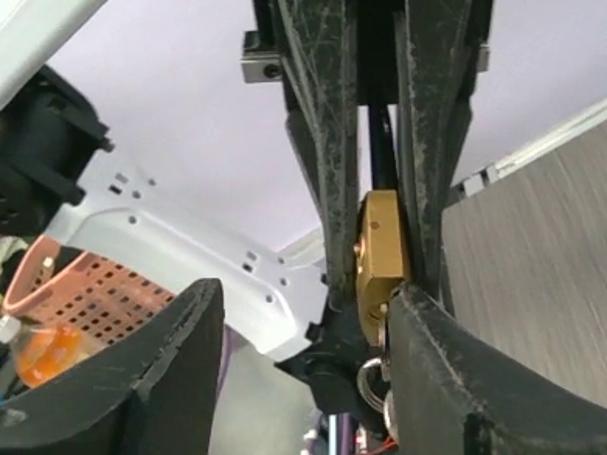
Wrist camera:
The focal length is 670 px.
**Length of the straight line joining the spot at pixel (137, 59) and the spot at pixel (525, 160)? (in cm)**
43.0

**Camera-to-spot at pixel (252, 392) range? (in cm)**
75.2

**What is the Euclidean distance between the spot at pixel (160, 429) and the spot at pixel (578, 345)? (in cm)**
48.6

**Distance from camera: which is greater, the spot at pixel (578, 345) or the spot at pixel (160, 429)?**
spot at pixel (578, 345)

